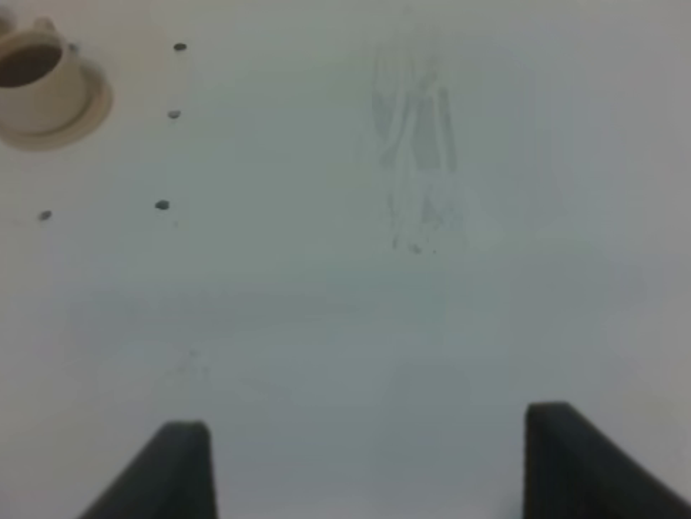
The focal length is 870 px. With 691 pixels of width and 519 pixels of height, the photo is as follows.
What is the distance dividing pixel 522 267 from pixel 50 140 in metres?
0.292

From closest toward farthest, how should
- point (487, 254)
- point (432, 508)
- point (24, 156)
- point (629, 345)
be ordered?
1. point (432, 508)
2. point (629, 345)
3. point (487, 254)
4. point (24, 156)

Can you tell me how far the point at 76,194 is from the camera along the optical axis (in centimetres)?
50.1

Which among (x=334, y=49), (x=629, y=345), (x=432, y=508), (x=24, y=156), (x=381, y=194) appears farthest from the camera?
(x=334, y=49)

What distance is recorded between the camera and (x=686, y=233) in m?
0.447

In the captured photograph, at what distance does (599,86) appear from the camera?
51.5 cm

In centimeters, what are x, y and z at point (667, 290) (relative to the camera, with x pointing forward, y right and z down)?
(42.7, 15.6, 1.5)

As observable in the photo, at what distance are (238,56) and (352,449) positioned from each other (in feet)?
0.938

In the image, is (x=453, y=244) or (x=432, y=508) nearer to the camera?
(x=432, y=508)

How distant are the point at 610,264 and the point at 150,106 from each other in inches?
11.48

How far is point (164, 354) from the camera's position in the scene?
43.0 centimetres

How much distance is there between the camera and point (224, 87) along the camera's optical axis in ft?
1.789

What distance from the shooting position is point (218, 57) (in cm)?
56.3

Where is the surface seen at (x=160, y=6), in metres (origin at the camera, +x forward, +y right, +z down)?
(0.601, -0.129, -0.177)

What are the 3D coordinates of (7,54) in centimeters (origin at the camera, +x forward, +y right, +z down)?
(52.7, -20.6, -12.5)

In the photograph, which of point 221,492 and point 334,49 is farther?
point 334,49

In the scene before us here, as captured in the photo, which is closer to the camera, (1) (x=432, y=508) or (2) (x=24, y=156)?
(1) (x=432, y=508)

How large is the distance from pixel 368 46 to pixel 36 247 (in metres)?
0.240

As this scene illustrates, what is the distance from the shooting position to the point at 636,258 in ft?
1.443

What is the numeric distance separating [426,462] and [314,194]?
0.554ft

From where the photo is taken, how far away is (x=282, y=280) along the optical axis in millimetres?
452

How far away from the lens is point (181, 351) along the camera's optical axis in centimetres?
43.1

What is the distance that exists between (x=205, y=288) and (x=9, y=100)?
170 mm
